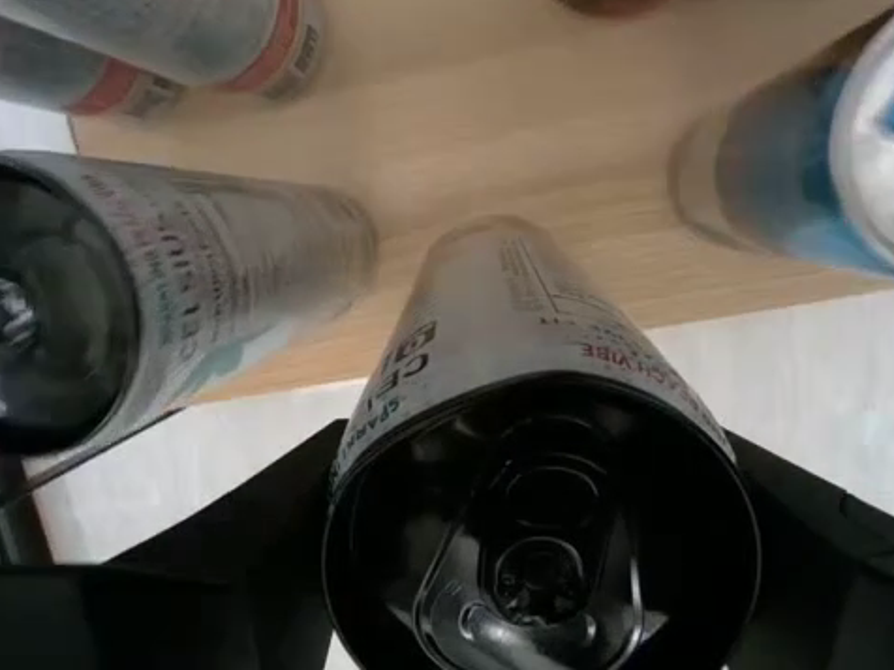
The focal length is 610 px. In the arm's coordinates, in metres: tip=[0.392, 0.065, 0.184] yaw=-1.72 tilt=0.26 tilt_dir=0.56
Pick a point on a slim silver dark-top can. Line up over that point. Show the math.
Slim silver dark-top can: pixel (536, 462)
Spot straight below the gripper: (502, 444)
Error right in the image ~ 0.007 m
Error up in the image ~ 0.009 m, ignoring height (the point only appears below the landing spot because of the viewpoint)
Image right, in the arm's axes = (cos(yaw), sin(yaw)) = (cos(-1.72), sin(-1.72)) = (-0.149, -0.989)
Image up, in the arm's axes = (-sin(yaw), cos(yaw)) = (0.989, -0.149)
Move = error right * image right + error up * image up = 0.007 * (-0.149, -0.989) + 0.009 * (0.989, -0.149) = (0.008, -0.008) m
New position = tip + move = (0.392, 0.065) + (0.008, -0.008) = (0.400, 0.057) m
Distance to move = sqrt(0.008**2 + (-0.008)**2) = 0.011 m
Lined up before moving (within 0.02 m)? 0.011 < 0.02, so yes
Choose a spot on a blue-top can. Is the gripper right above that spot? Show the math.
Blue-top can: pixel (893, 134)
Spot straight below the gripper: (502, 444)
Error right in the image ~ 0.067 m
Error up in the image ~ 0.055 m
Image right, in the arm's axes = (cos(yaw), sin(yaw)) = (cos(-1.72), sin(-1.72)) = (-0.149, -0.989)
Image up, in the arm's axes = (-sin(yaw), cos(yaw)) = (0.989, -0.149)
Move = error right * image right + error up * image up = 0.067 * (-0.149, -0.989) + 0.055 * (0.989, -0.149) = (0.044, -0.074) m
New position = tip + move = (0.392, 0.065) + (0.044, -0.074) = (0.436, -0.009) m
Distance to move = sqrt(0.044**2 + (-0.074)**2) = 0.086 m
Lined up (within 0.02 m)? 0.086 >= 0.02, so no
